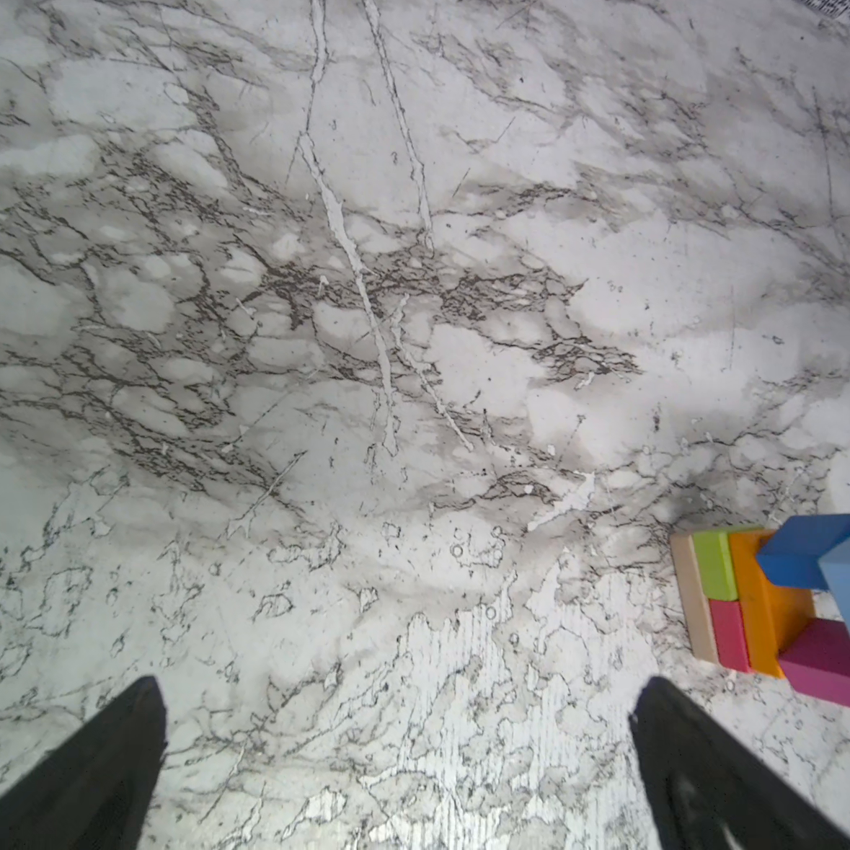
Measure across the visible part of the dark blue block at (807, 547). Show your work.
True size ≈ 3.6 cm
Edge pixels: (781, 585), (831, 514)
Apparent size = √((831 - 781)² + (585 - 514)²) = 87 px
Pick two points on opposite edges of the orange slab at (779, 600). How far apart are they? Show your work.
True size ≈ 3.2 cm
Edge pixels: (741, 608), (812, 595)
Apparent size = √((812 - 741)² + (608 - 595)²) = 72 px
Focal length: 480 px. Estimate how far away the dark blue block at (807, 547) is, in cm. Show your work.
Depth = focal length · true size / apparent size = 480 · 3.6 / 87 = 19.9 cm
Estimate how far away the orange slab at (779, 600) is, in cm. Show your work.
Depth = focal length · true size / apparent size = 480 · 3.2 / 72 = 21.3 cm
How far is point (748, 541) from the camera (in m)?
0.22
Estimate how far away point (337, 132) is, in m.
0.25
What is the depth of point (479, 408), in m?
0.24
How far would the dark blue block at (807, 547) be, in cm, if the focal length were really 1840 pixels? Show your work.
Depth = focal length · true size / apparent size = 1840 · 3.6 / 87 = 76.1 cm
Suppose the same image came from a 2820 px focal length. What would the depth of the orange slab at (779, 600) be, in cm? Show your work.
Depth = focal length · true size / apparent size = 2820 · 3.2 / 72 = 125.3 cm
